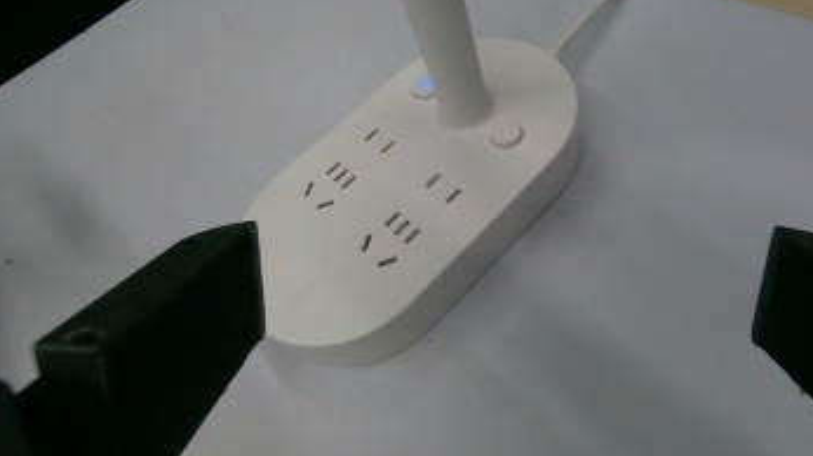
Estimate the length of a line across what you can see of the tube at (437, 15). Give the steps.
Real span ≈ 2.0 cm
Opposite edges: (412, 25), (463, 7)
Apparent span = sqrt((463 - 412)^2 + (25 - 7)^2) = 54 px
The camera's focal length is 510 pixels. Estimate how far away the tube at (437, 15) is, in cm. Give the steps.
Distance = focal length * real span / apparent span = 510 * 2.0 / 54 = 18.9 cm
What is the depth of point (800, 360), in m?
0.08
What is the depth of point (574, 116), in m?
0.22
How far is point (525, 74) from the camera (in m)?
0.24
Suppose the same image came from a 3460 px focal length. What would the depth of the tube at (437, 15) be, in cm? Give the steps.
Distance = focal length * real span / apparent span = 3460 * 2.0 / 54 = 128.1 cm
